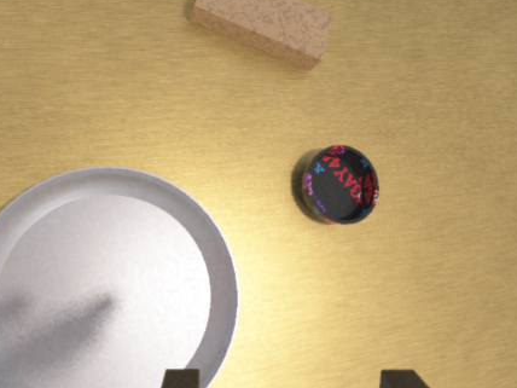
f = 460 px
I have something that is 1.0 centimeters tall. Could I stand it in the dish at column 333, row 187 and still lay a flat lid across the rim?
yes
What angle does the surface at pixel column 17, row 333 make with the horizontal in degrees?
0°
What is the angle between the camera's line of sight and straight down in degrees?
23°
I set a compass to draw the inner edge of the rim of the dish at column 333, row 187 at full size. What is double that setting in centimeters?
5.6 centimeters
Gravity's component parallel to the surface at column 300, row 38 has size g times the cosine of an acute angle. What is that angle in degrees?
90°
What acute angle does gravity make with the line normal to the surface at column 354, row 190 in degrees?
3°
